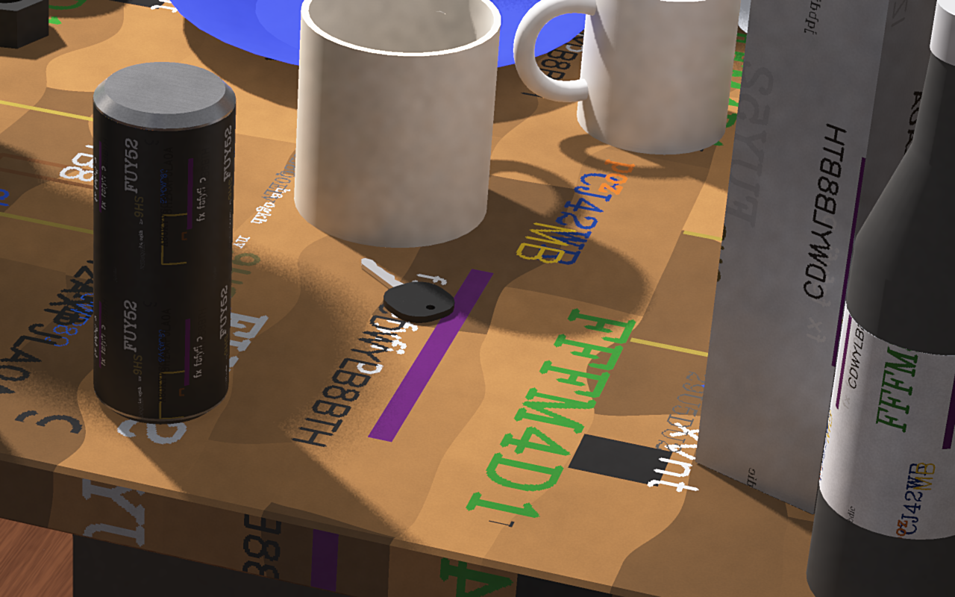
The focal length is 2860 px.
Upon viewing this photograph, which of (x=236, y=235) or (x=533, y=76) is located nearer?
(x=236, y=235)

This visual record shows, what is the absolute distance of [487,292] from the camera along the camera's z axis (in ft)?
4.008

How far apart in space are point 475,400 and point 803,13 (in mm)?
229

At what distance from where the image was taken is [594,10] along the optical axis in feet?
4.378

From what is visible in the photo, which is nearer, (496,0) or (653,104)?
(653,104)

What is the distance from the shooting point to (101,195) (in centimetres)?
107.3

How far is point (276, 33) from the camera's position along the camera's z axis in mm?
1429

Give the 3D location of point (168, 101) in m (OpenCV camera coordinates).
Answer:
(-0.114, -0.073, 1.057)

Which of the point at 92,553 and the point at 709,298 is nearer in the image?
the point at 709,298

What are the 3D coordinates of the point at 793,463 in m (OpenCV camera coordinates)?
(0.120, 0.063, 1.084)

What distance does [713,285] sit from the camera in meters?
1.240

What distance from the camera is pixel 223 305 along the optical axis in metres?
1.101

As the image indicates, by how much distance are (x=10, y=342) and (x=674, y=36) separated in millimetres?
350

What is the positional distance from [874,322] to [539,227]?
322 mm

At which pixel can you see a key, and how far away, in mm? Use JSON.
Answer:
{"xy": [412, 297], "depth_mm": 1207}

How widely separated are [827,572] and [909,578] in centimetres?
3.1

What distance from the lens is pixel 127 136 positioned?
41.37 inches

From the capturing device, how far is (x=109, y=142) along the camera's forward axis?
3.469ft
